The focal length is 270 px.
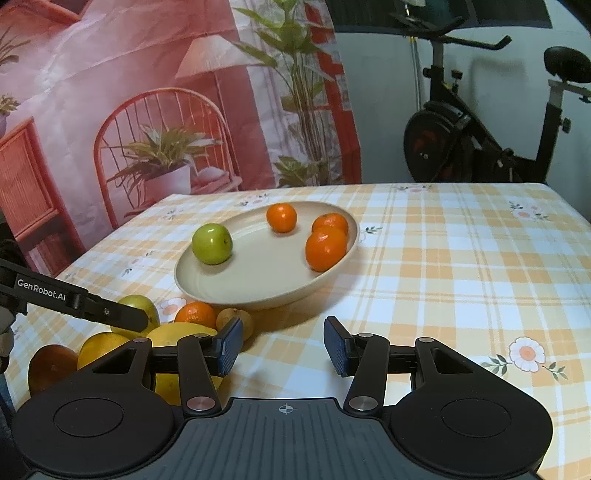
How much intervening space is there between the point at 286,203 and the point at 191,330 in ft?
0.716

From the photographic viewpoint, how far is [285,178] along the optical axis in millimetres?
910

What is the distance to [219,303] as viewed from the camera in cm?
20.6

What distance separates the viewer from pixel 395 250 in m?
0.257

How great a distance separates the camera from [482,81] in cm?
84.9

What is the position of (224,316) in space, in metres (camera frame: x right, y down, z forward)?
(-0.043, 0.043, 0.196)

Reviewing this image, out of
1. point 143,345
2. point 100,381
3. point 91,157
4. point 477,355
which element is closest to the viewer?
point 100,381

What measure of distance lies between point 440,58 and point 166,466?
1.365 m

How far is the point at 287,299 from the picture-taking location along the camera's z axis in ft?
0.675

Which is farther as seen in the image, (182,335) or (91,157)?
(91,157)

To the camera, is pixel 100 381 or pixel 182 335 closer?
pixel 100 381

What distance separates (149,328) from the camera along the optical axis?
203mm

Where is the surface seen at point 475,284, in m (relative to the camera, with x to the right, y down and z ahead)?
(0.159, 0.022, 0.187)

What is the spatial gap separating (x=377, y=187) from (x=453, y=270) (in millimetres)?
243

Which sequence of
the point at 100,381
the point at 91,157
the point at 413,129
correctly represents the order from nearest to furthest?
the point at 100,381
the point at 91,157
the point at 413,129

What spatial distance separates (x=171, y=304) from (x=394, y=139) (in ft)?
4.896

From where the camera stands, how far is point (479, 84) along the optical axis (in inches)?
34.51

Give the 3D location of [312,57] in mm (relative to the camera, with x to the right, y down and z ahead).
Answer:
(103, -697, 767)

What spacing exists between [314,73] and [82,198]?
0.840 m

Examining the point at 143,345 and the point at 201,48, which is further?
the point at 201,48

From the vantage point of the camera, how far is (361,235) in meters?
0.299

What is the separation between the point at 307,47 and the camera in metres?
0.745

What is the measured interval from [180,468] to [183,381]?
31 mm
